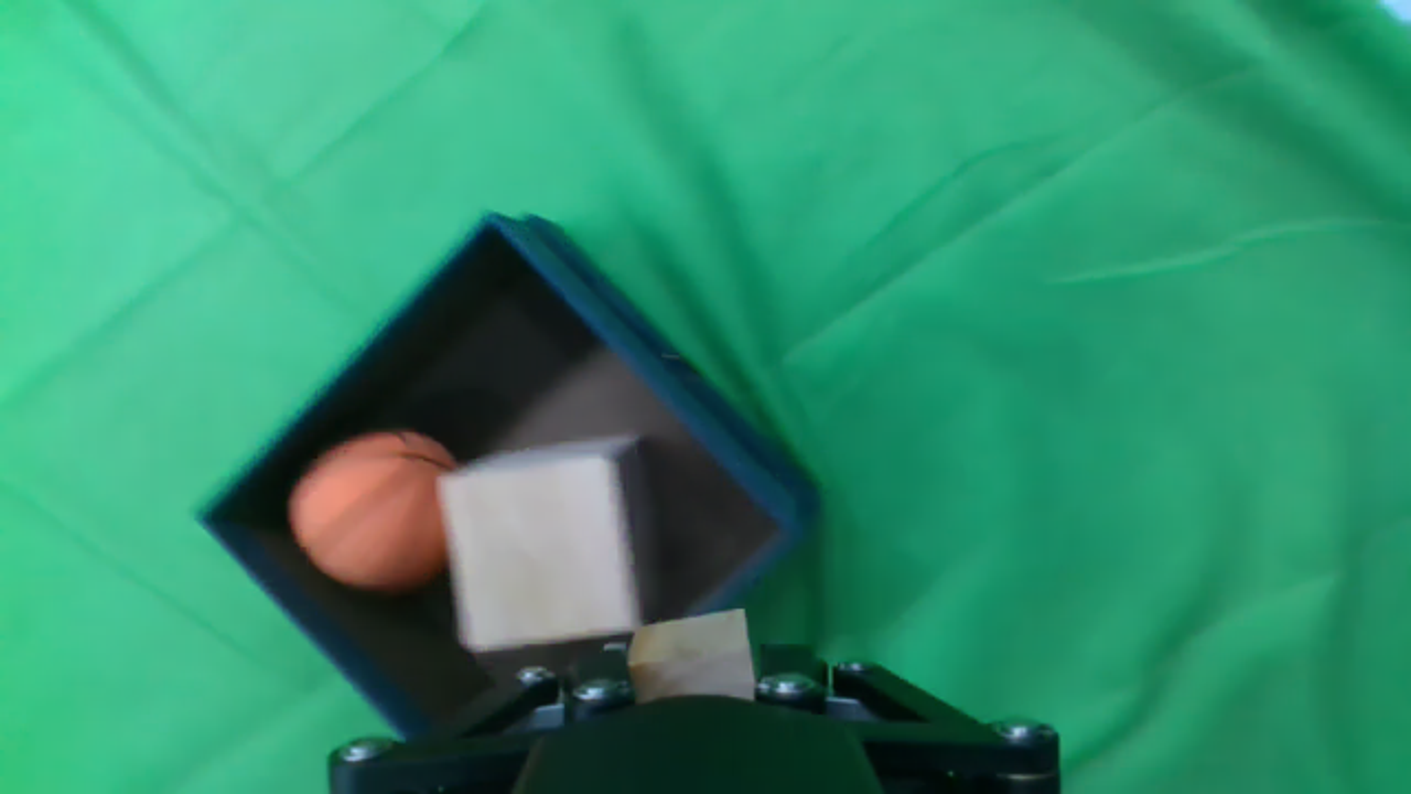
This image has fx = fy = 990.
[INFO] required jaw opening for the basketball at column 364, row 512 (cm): 5.5
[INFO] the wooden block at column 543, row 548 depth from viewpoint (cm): 33.3
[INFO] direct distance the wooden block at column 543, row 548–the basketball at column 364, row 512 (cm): 6.4
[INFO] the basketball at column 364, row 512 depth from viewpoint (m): 0.341
